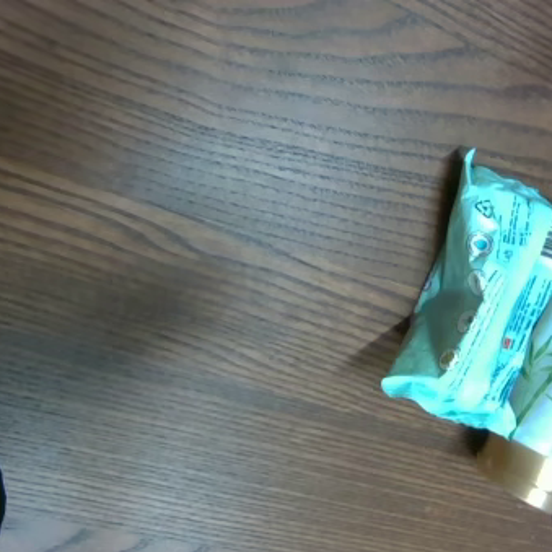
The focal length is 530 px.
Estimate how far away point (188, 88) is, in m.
0.226
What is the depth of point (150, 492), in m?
0.264
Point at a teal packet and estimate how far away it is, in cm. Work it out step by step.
Location: (513, 238)
Opposite edges: (441, 415), (527, 187)
Apparent span = √((527 − 441)² + (415 − 187)²) = 244 px
Actual span ≈ 12.0 cm
Depth = focal length × actual span ÷ apparent span = 530 × 12.0 ÷ 244 = 26.1 cm
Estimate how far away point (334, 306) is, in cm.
26.4
